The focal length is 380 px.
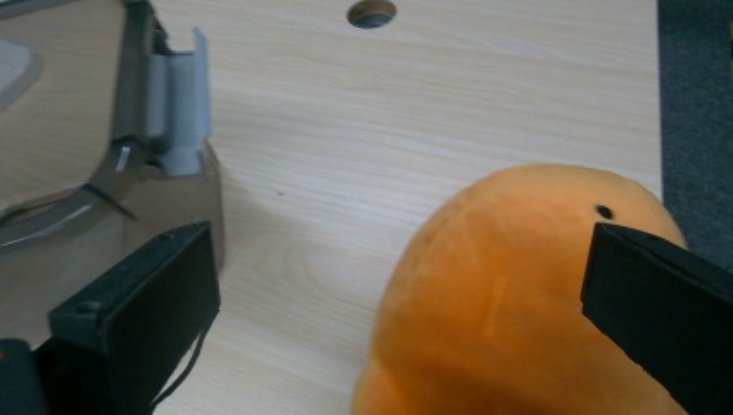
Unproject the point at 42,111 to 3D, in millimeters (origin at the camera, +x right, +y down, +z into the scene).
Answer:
(-311, -92, 359)

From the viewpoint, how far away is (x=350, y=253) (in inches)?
9.83

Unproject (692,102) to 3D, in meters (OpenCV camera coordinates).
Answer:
(0.912, -0.291, 1.043)

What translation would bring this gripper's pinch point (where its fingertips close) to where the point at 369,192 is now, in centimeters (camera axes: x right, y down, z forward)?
(-0.6, -1.7, 15.9)

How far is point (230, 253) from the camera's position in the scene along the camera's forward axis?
0.26 metres

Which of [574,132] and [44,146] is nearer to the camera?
[574,132]

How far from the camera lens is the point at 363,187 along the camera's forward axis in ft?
0.90

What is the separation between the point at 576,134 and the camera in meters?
0.28

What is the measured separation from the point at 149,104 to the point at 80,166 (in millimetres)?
204

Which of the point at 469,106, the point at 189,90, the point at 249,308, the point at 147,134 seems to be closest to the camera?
the point at 147,134

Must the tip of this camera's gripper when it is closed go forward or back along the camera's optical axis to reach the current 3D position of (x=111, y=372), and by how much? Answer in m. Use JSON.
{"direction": "back", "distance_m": 0.058}

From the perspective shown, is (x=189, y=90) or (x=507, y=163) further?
(x=507, y=163)

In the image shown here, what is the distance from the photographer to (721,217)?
88.6 centimetres

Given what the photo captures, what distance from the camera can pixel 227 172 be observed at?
0.29m

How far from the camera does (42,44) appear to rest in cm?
22.6

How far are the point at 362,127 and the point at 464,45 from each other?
0.13m

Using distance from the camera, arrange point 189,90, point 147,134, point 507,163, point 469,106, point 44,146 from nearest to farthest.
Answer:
point 147,134, point 189,90, point 507,163, point 469,106, point 44,146

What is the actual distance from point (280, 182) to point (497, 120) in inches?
6.80

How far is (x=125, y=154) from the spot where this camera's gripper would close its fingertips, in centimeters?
10.6

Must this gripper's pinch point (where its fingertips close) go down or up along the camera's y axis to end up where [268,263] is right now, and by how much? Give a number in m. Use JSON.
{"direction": "down", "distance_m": 0.032}

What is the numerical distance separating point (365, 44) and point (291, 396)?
0.30 m

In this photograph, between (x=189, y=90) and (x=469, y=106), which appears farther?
(x=469, y=106)

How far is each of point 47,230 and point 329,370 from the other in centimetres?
15.2

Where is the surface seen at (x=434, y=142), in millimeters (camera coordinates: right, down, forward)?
(52, -49, 286)

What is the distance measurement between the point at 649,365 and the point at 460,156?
218 millimetres

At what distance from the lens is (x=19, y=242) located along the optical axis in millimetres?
125

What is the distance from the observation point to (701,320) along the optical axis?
6.0 centimetres
